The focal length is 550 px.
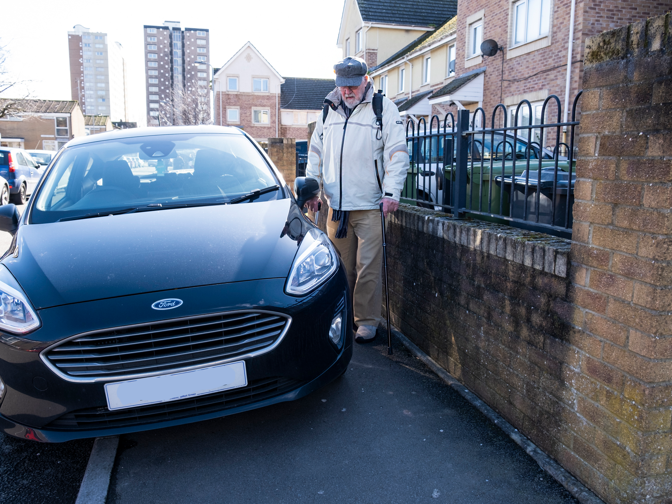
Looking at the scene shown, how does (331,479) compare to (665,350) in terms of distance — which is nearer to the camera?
(665,350)

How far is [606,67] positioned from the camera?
2.10m

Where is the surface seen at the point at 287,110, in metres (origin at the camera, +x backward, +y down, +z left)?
(-49.19, -12.77, 4.42)

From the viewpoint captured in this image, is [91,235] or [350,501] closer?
[350,501]

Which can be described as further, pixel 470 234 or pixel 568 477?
pixel 470 234

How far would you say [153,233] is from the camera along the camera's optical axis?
2.93 meters

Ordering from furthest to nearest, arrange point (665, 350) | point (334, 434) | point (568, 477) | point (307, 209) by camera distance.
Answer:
point (307, 209), point (334, 434), point (568, 477), point (665, 350)

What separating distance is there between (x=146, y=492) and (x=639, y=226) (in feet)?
7.31

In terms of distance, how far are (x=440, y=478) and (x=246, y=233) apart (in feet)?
5.02

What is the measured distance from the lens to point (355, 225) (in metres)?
4.19

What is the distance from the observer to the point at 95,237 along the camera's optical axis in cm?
289

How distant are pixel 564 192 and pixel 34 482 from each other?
3.00 metres

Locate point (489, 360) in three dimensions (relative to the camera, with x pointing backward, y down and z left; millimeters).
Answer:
(-2976, 589, -837)

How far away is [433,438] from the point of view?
273 centimetres

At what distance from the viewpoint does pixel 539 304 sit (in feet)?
8.29

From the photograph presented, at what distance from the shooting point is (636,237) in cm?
196

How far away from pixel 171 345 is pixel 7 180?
15.6 meters

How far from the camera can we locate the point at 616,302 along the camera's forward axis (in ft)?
6.72

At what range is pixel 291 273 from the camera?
8.69 feet

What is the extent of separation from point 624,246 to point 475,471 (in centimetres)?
118

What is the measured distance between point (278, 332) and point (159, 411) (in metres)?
0.63

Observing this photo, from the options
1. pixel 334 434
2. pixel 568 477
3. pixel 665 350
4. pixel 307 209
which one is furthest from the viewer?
pixel 307 209

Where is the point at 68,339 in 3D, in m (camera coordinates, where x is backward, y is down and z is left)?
(-2.28, 0.37, 1.12)
